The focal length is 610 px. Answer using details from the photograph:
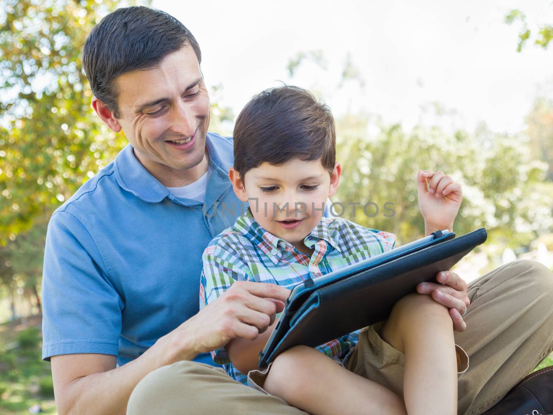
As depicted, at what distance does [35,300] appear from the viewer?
32489mm

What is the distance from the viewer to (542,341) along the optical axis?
2344 millimetres

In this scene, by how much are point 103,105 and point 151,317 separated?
3.34ft

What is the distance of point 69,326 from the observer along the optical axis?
231 centimetres

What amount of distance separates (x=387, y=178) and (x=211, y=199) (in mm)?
17766

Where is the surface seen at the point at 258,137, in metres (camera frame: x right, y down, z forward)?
(-0.07, -0.28, 2.43)

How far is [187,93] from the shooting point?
2.70 meters

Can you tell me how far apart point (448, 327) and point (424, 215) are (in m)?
0.73

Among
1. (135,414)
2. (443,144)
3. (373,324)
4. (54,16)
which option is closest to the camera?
(135,414)

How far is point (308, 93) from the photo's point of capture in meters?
2.67

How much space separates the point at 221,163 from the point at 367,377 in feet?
4.28

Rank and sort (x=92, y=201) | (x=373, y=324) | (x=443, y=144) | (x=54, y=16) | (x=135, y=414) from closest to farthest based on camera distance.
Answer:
(x=135, y=414) → (x=373, y=324) → (x=92, y=201) → (x=54, y=16) → (x=443, y=144)

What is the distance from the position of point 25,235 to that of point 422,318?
56.8 ft

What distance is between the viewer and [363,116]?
29.5m

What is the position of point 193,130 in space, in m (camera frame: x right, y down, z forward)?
(-0.37, -0.34, 2.70)

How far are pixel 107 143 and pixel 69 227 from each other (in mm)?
5588

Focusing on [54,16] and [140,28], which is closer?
[140,28]

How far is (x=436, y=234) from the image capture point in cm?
192

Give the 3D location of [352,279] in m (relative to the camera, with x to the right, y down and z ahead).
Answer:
(0.20, 0.19, 1.64)

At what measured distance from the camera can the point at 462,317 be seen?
89.6 inches

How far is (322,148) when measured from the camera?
2456 millimetres

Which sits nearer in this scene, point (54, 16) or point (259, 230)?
point (259, 230)

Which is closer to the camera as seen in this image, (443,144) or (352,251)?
(352,251)
